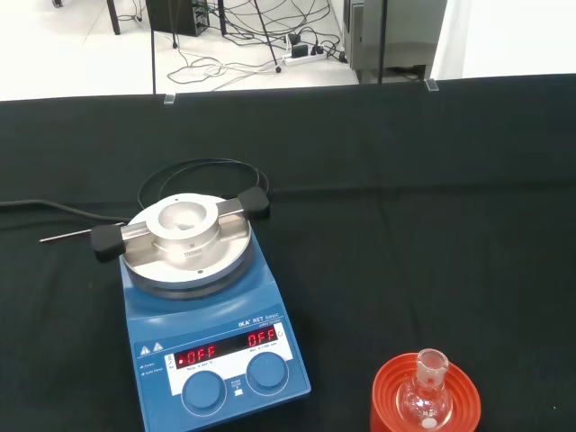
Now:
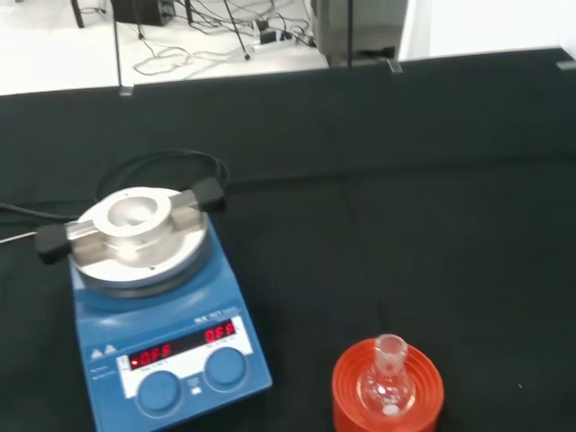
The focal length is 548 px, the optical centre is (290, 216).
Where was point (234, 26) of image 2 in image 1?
[267, 39]
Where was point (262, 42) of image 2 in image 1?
[293, 56]
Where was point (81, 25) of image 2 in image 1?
[117, 32]
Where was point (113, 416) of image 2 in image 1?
[159, 412]
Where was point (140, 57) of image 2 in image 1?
[174, 65]
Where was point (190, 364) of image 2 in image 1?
[233, 367]
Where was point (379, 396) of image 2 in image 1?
[417, 409]
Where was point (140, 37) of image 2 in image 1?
[175, 46]
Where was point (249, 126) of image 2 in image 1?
[288, 138]
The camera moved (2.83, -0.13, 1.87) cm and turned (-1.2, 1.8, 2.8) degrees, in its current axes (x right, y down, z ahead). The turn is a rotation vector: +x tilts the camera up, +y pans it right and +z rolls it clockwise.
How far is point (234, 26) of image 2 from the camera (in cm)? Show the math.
Same point in image 1: (267, 39)
Lens distortion: small
Corrected for the turn = (267, 39) rotated by (1.2, -1.8, -2.8) degrees = (241, 28)
Shift in x = 241 - 234 = 7 px, too small to triangulate
Depth by eye ≈ 297.3 cm
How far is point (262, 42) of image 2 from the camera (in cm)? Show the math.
Same point in image 1: (293, 56)
Lens distortion: small
Corrected for the turn = (293, 56) rotated by (1.2, -1.8, -2.8) degrees = (268, 44)
Shift in x = 268 - 262 = 6 px, too small to triangulate
Depth by eye ≈ 281.2 cm
